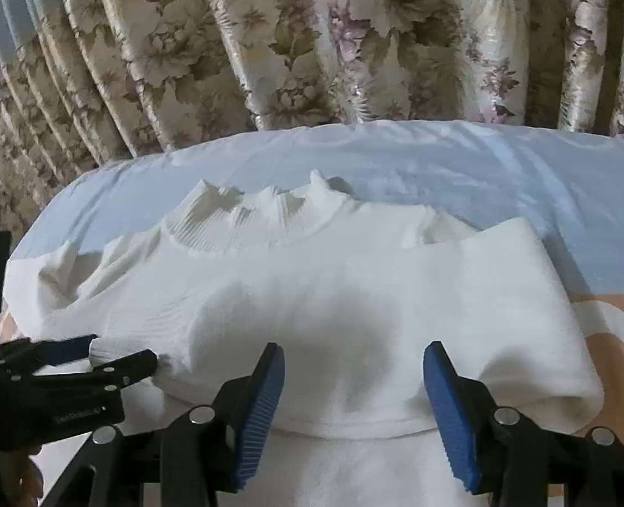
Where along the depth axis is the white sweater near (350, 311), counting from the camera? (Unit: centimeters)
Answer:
About 19.8 centimeters
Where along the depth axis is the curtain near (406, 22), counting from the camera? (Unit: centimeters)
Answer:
About 42.4 centimeters
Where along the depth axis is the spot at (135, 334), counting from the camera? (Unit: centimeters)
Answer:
About 22.8 centimeters
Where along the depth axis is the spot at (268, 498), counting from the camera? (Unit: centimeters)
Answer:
About 13.6 centimeters
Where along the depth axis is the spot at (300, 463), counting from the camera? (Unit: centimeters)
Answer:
About 14.6 centimeters
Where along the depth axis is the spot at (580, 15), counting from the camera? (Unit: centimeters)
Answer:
About 25.9 centimeters
